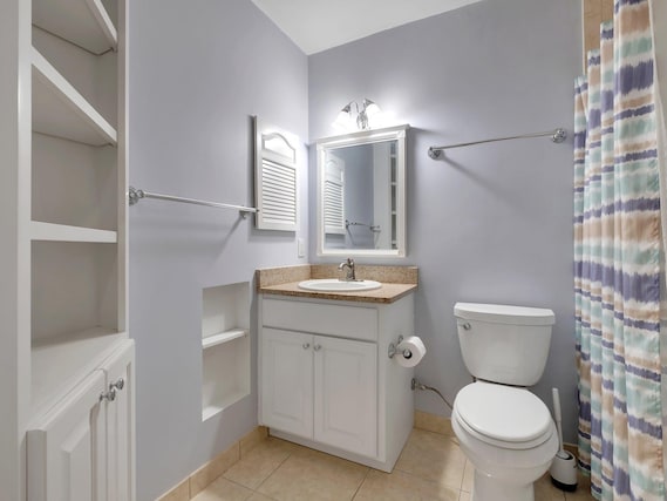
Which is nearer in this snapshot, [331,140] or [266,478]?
[266,478]

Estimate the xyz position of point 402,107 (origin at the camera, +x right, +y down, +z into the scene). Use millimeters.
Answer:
(447, -912, 2016)

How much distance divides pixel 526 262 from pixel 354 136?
131 cm

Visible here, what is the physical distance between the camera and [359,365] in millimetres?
1558

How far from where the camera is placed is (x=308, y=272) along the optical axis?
7.53 ft

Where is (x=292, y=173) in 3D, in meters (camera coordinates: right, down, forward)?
(-0.27, -0.52, 2.14)

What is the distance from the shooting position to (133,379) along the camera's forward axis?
1.01 meters

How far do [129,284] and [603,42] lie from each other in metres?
2.00

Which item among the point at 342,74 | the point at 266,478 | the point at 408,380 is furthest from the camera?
the point at 342,74

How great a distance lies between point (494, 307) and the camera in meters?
1.64

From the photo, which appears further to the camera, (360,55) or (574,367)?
(360,55)

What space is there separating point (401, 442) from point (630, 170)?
1.61 m

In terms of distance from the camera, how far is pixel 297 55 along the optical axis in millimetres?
2211

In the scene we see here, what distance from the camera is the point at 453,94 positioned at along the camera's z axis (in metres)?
1.87

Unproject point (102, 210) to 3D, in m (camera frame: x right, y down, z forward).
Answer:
(-0.75, -0.13, 1.08)

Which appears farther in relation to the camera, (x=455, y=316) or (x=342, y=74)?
(x=342, y=74)

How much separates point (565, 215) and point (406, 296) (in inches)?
36.5

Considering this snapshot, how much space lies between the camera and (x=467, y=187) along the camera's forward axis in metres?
1.82

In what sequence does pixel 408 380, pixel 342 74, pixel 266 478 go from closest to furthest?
pixel 266 478
pixel 408 380
pixel 342 74

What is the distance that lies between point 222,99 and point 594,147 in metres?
1.74

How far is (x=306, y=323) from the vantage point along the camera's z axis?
169 centimetres

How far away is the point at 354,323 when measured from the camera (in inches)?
61.5

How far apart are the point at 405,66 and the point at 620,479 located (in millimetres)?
2201
